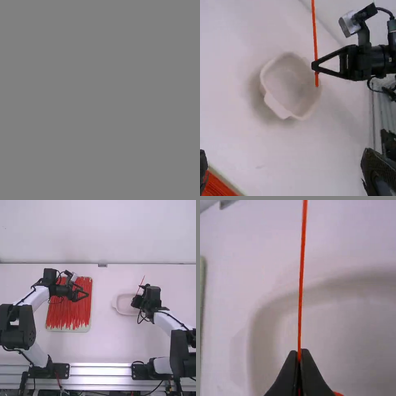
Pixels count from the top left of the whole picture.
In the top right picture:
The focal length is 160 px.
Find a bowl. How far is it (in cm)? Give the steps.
Position in the image: (288, 87)
Edges: (273, 59), (305, 118)
Size in pixels = sqrt((305 - 273)**2 + (118 - 59)**2) = 67 px
Physical size ~ 15.8 cm
Depth = focal length * physical size / size in pixels = 160 * 15.8 / 67 = 37.7 cm
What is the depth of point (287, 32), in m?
0.569
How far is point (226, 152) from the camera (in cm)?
24.6
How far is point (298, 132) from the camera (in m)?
0.359
